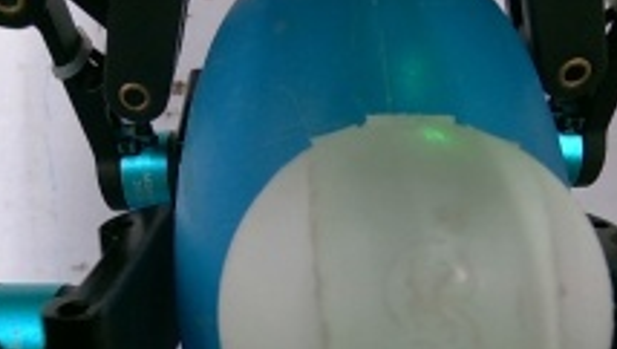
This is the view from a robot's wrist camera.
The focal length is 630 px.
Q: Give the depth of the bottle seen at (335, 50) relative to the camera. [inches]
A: 3.0 in.
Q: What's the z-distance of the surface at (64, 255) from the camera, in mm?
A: 286 mm or so.
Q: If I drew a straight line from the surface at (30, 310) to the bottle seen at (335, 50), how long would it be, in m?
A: Around 0.050 m, point to point.
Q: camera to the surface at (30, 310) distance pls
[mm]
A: Maybe 77 mm.
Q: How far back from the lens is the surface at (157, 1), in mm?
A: The surface at (157, 1) sits about 96 mm away.
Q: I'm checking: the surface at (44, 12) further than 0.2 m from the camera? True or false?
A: false
